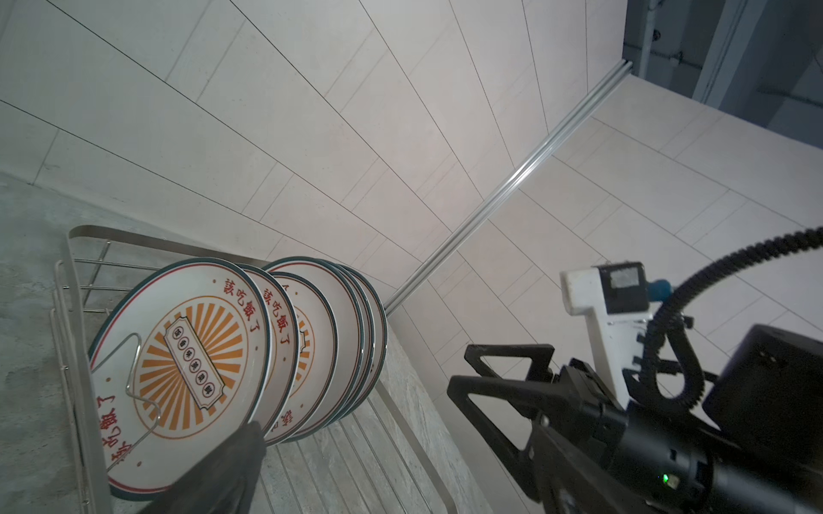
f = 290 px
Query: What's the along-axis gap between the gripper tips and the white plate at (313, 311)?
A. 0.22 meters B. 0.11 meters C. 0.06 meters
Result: A
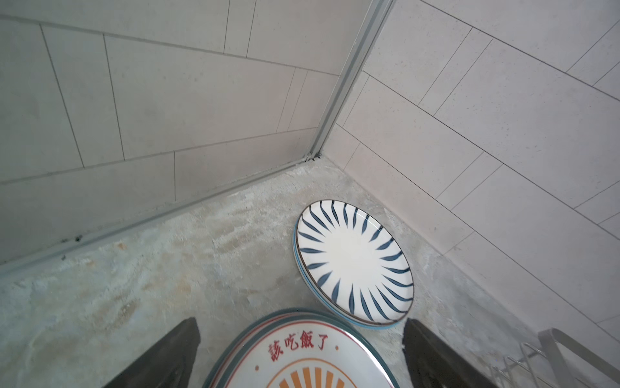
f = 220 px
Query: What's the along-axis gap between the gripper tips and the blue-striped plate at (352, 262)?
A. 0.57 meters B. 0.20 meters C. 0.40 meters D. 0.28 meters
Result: B
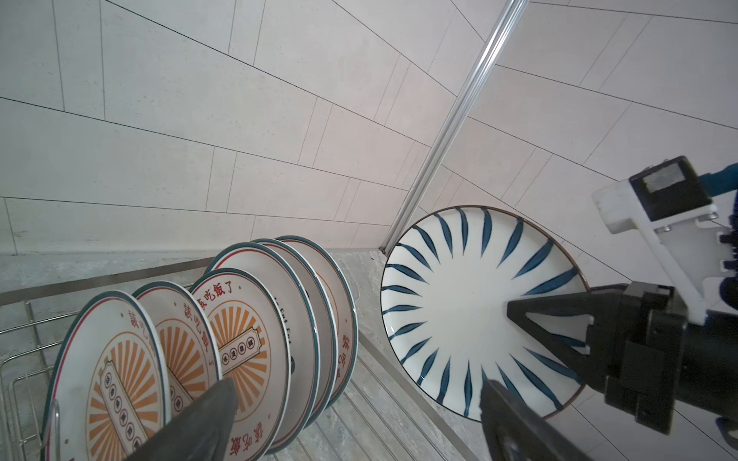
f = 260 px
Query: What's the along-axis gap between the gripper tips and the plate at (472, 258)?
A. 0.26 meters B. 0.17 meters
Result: B
